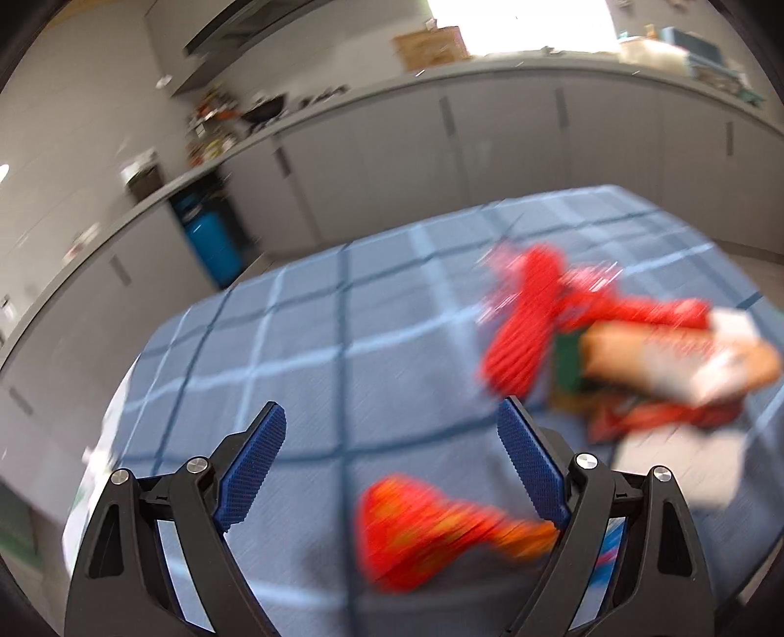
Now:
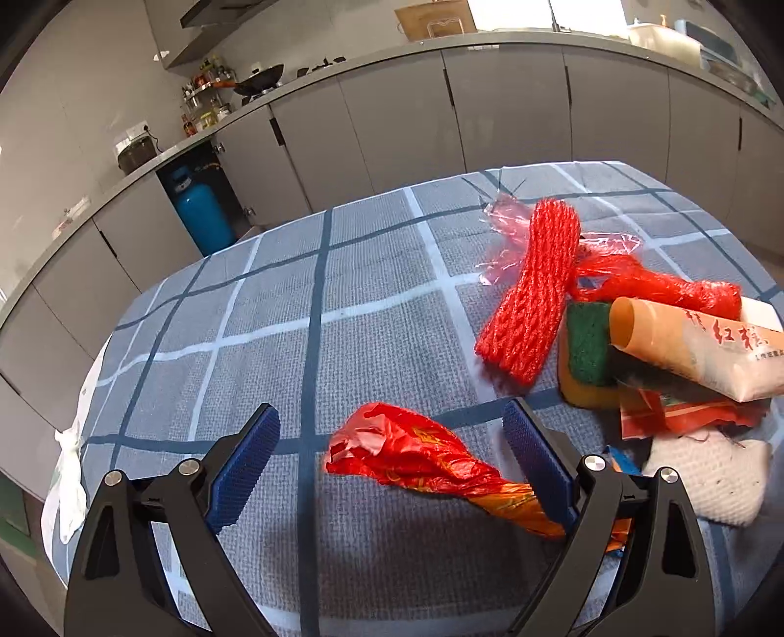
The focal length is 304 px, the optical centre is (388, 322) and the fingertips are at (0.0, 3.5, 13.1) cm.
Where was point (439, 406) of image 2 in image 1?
[448, 423]
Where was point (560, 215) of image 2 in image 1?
[546, 260]
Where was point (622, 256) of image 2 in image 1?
[602, 286]
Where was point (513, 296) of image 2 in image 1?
[509, 328]
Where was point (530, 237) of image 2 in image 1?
[521, 279]
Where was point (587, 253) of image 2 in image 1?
[572, 286]
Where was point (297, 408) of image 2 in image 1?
[328, 430]
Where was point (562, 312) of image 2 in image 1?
[550, 338]
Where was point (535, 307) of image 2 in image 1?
[527, 336]
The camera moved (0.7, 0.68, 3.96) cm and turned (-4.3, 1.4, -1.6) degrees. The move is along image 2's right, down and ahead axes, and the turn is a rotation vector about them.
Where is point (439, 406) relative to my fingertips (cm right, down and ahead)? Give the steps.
Match in image 1: (448, 423)
Lens distortion: too large to triangulate
Depth ≈ 15.7 cm
Right of the camera ≈ 2.7 cm
Down from the camera ≈ 4.5 cm
Offset = (right, down, depth) - fingertips = (2.7, 4.5, 15.7) - (0.0, 3.5, 13.1) = (2.7, 1.0, 2.6) cm
Would closing now pinch that exact spot? no
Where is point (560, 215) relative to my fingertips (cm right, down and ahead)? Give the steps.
Match in image 1: (546, 260)
Lens distortion: too large to triangulate
Depth ≈ 15.0 cm
Right of the camera ≈ 10.2 cm
Down from the camera ≈ -6.3 cm
Offset = (right, down, depth) - fingertips = (10.2, -6.3, 15.0) - (0.0, 3.5, 13.1) = (10.2, -9.8, 1.9) cm
Would closing now pinch that exact spot? no
